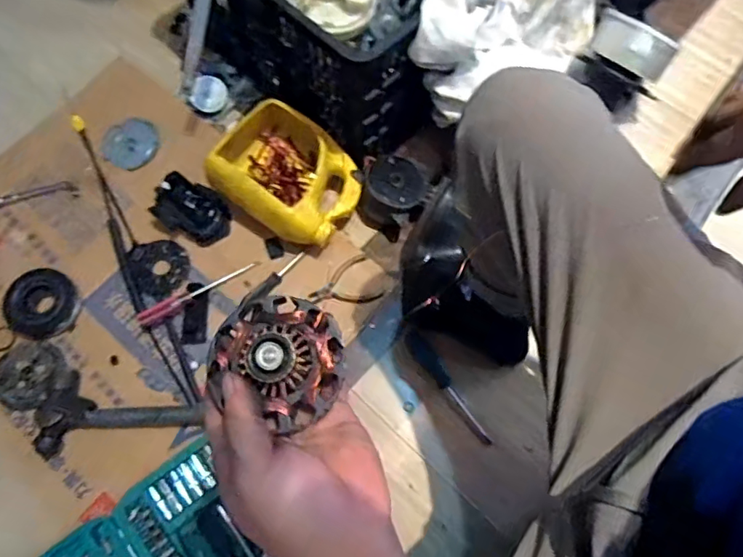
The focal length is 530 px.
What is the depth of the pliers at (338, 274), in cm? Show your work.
Opposite edges: (307, 297), (385, 292)
Real size across the view ≈ 12.5 cm
Size in the image = √((385 - 307)² + (297 - 292)²) = 78 px
Distance = focal length · real size / size in the image = 530 · 12.5 / 78 = 84.9 cm
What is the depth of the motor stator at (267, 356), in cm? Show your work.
Opposite edges: (279, 295), (279, 435)
Real size across the view ≈ 8.0 cm
Size in the image = 435 - 295 = 140 px
Distance = focal length · real size / size in the image = 530 · 8.0 / 140 = 30.3 cm
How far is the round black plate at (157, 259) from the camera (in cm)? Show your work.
Opposite edges: (129, 266), (191, 266)
Real size across the view ≈ 10.1 cm
Size in the image = 191 - 129 = 62 px
Distance = focal length · real size / size in the image = 530 · 10.1 / 62 = 86.3 cm
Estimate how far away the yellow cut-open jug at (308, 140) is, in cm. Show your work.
Opposite edges: (233, 126), (350, 218)
Real size across the view ≈ 24.3 cm
Size in the image = √((350 - 233)² + (218 - 126)²) = 149 px
Distance = focal length · real size / size in the image = 530 · 24.3 / 149 = 86.4 cm
